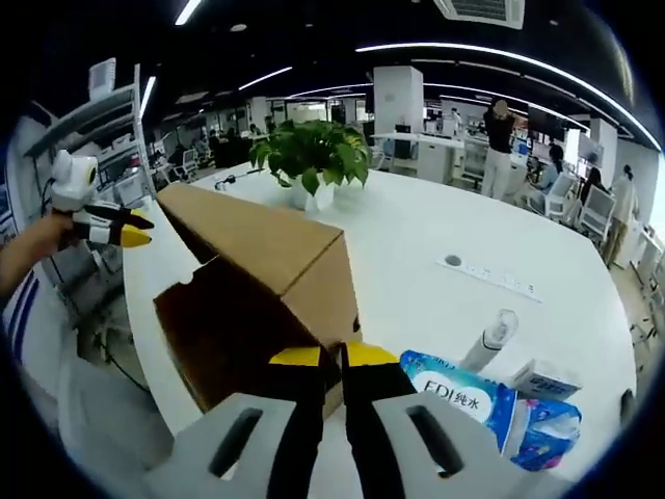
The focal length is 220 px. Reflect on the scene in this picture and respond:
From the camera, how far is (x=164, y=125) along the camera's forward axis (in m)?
3.898

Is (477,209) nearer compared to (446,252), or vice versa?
(446,252)

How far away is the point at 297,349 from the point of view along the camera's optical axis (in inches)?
3.72

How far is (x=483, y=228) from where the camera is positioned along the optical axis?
556mm

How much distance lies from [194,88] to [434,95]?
21.367 ft

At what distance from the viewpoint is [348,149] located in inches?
21.95

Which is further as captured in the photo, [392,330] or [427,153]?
[427,153]

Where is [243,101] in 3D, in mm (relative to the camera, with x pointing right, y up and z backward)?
(-2588, 4151, -4905)

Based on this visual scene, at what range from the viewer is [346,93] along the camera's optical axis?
510.1 cm

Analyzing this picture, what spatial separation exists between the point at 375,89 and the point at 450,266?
5629 millimetres

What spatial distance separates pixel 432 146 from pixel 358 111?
11.911ft

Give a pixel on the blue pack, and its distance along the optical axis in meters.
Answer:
(488, 400), 0.157 meters

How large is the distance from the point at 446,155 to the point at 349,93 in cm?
411.3

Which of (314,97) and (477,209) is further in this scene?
(314,97)

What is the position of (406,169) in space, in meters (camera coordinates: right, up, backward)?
(1.372, 1.428, -3.793)

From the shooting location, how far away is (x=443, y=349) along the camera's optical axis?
10.68 inches

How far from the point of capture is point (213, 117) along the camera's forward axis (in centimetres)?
466.0

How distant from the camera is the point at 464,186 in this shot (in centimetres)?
279.7
